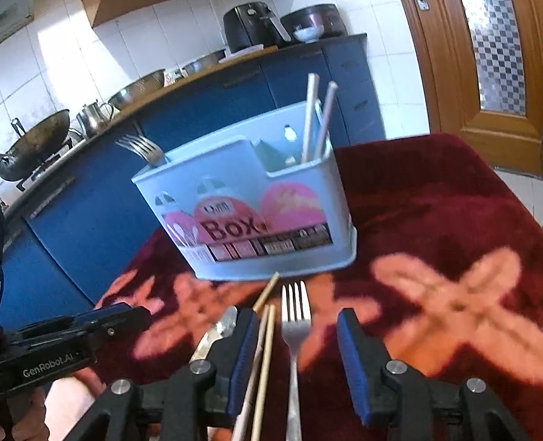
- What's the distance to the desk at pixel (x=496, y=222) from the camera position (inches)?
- 8.1 inches
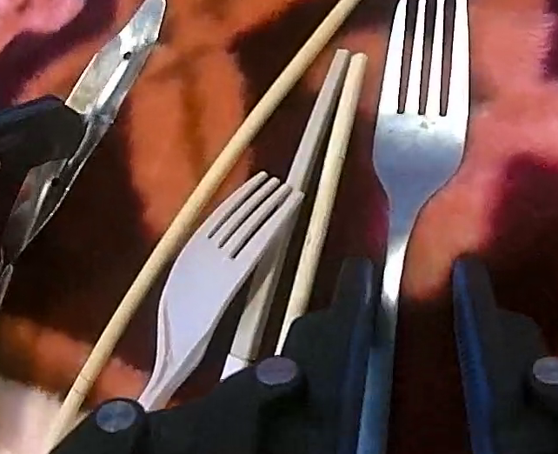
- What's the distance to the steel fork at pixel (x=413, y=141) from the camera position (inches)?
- 5.2 inches
